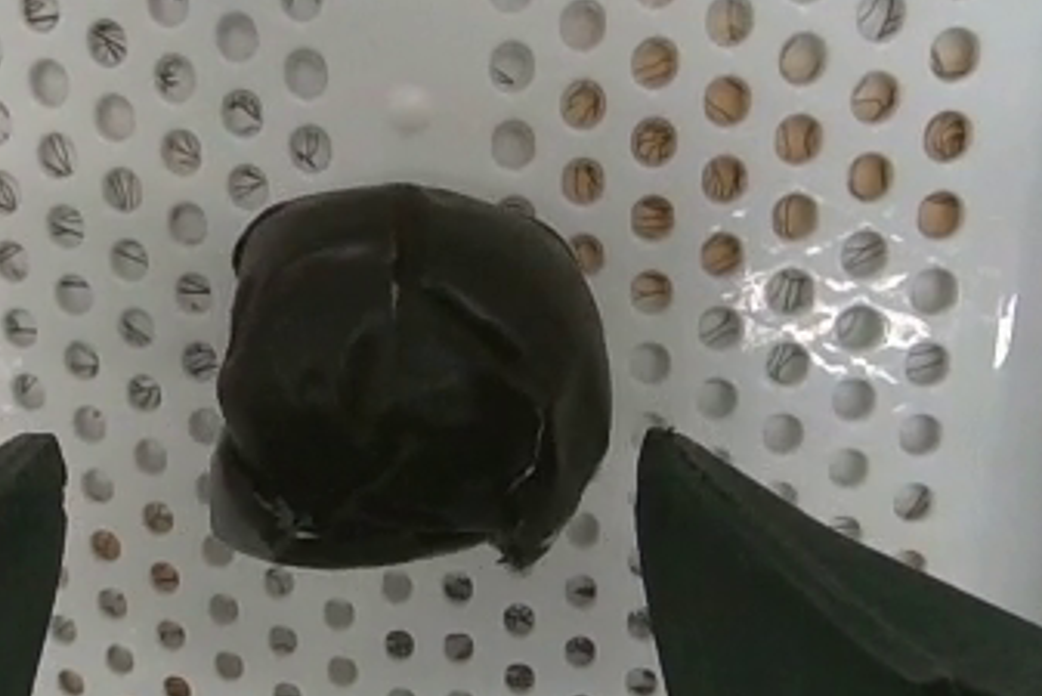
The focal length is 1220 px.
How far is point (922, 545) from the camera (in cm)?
19.8
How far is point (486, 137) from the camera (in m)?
0.189
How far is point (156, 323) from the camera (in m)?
0.207
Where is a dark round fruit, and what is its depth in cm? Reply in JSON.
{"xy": [406, 372], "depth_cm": 14.9}
